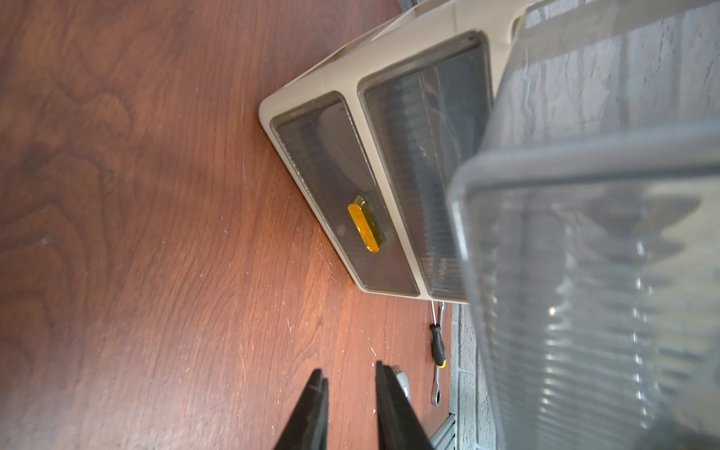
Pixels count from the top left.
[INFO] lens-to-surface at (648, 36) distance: 3 inches
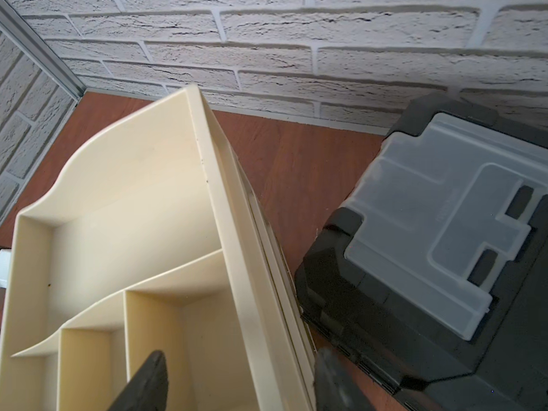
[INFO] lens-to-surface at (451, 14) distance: 11 inches
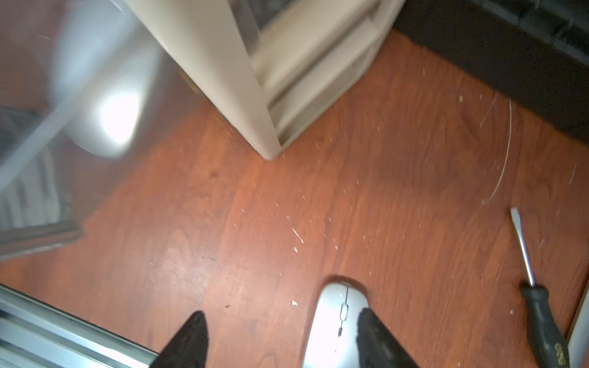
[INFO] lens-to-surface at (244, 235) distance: 12 inches
